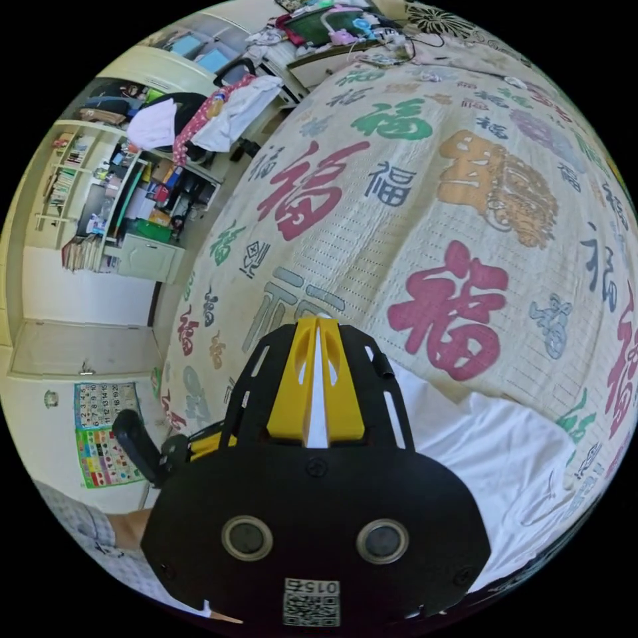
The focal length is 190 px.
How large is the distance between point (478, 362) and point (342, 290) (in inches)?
6.62

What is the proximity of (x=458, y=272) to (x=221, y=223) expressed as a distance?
0.504m

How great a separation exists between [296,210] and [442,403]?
0.328 meters

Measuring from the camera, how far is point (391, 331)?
7.29 inches

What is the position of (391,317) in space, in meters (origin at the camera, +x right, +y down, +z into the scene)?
(0.073, -0.006, 0.187)

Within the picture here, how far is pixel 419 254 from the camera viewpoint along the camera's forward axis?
17.6 centimetres

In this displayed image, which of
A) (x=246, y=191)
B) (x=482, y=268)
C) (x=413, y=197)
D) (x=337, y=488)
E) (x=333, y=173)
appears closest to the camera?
(x=337, y=488)

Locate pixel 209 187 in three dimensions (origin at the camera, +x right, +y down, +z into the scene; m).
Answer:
(-1.035, -1.252, 1.286)

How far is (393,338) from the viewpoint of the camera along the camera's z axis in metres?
0.184

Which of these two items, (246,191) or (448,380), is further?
(246,191)

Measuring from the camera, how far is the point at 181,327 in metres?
0.443

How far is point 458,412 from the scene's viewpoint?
0.473ft

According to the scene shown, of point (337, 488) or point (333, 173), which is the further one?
point (333, 173)

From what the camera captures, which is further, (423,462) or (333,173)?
(333,173)

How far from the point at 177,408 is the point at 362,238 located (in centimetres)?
65.9

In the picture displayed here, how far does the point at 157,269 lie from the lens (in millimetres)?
1402

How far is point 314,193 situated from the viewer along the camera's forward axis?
0.256 metres

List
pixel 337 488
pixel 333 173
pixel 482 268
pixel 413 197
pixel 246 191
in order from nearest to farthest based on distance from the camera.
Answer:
pixel 337 488, pixel 482 268, pixel 413 197, pixel 333 173, pixel 246 191

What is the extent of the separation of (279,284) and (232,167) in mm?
1876

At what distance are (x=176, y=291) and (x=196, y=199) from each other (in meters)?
0.947

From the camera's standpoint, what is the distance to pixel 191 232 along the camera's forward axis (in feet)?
4.962

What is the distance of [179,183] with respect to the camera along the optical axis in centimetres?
105.8

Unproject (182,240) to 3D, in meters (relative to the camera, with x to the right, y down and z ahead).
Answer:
(-1.552, -0.922, 1.637)
